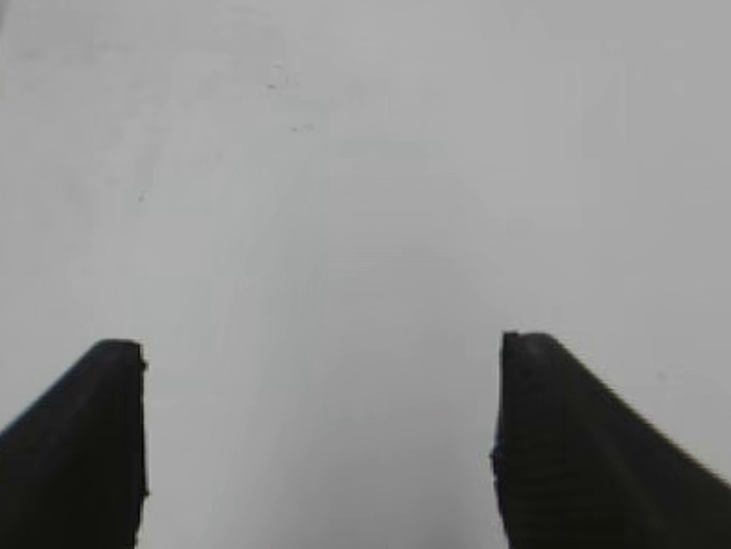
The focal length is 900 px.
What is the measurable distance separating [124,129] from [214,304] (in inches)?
4.47

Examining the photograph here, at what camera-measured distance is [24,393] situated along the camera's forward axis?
36.8cm

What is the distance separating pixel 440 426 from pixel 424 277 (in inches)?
2.83

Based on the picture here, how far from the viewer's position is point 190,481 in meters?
0.354

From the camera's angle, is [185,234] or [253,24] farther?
[253,24]

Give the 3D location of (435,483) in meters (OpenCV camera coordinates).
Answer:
(0.027, 0.081, 0.362)

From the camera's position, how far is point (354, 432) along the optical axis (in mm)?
371

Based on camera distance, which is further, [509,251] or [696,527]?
[509,251]

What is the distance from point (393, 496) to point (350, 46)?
25.1 centimetres

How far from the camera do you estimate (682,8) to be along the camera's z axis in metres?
0.528

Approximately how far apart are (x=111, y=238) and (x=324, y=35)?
0.171 meters

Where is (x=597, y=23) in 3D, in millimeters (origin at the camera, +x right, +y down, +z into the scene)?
(133, -144, 516)

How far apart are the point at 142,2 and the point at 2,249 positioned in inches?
6.92

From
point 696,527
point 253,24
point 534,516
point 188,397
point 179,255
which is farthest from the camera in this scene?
point 253,24

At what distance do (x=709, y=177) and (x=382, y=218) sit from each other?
6.63 inches

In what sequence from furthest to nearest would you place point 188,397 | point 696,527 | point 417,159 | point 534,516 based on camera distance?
point 417,159 > point 188,397 > point 534,516 > point 696,527

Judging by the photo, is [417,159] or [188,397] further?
[417,159]

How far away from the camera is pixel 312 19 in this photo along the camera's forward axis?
502 mm

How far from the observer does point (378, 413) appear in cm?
37.6

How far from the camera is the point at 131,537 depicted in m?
0.115

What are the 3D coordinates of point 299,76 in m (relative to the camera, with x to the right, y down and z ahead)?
(-0.035, -0.106, 0.477)

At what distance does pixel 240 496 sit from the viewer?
1.158 feet

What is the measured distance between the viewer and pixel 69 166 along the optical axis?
0.433 meters
